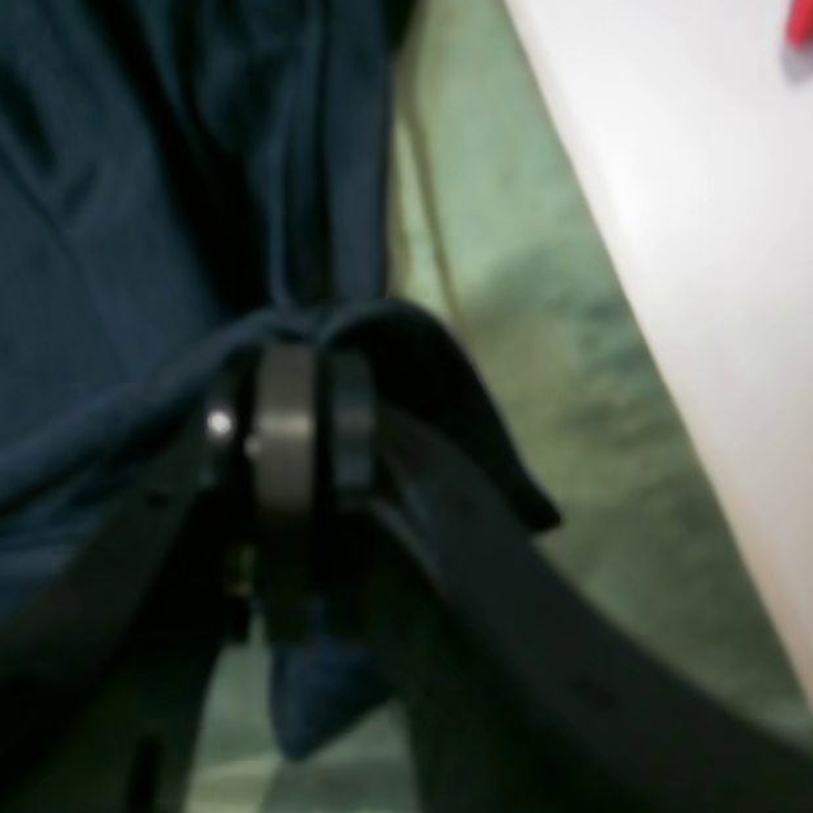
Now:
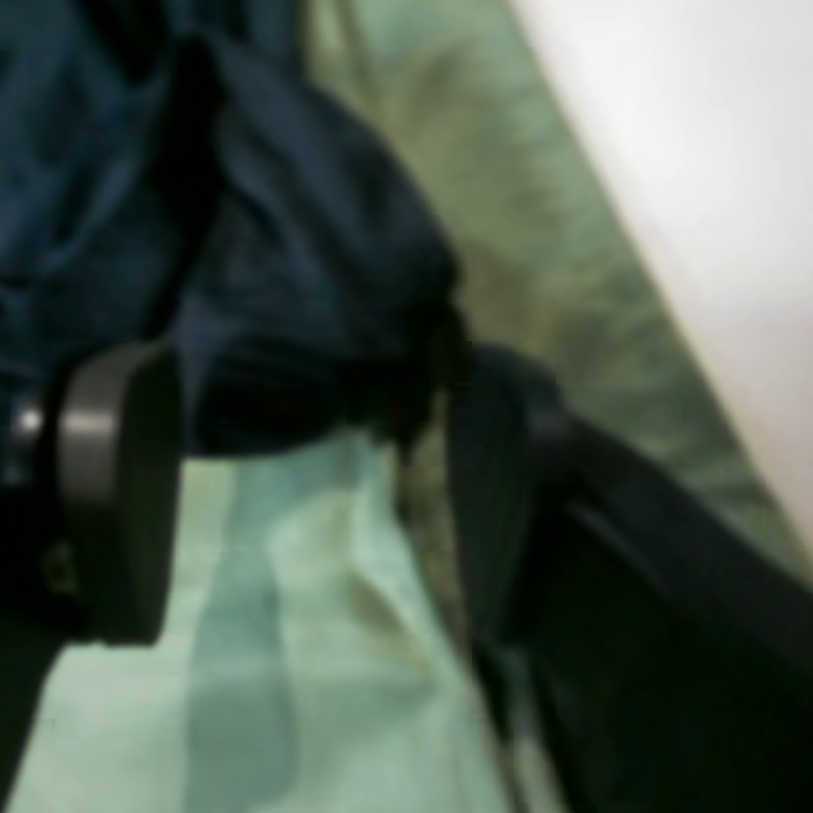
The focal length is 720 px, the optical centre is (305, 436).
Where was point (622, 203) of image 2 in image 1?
[693, 434]
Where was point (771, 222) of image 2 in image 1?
out of view
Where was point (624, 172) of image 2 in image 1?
[696, 404]
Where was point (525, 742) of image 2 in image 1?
out of view
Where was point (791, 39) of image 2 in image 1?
out of view
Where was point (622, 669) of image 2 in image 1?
on the gripper
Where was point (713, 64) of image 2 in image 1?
[782, 313]
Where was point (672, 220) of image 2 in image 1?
[740, 458]
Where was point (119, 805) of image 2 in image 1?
out of view
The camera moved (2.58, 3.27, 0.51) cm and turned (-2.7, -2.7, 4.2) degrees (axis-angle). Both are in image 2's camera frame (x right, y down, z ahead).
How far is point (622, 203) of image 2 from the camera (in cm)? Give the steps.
Same point in image 1: (693, 434)
Lens distortion: small
With the camera's turn undone = (693, 434) rotated by (2.7, 2.7, -4.2) degrees = (736, 369)
Parallax in y = 369 - 203 = 166 px
Pixels from centre = 369 - 436 = -67 px
Depth = (focal length * move down - pixels from centre * move ahead) / parallax = (720 * 3.27 - (-67) * 0.51) / 166 = (2354.4 - (-34.17)) / 166 = 2388.57 / 166 = 14.4 cm
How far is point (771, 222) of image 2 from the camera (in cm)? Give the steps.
Same point in image 1: out of view, so can't triangulate
Depth ≈ 13.3 cm
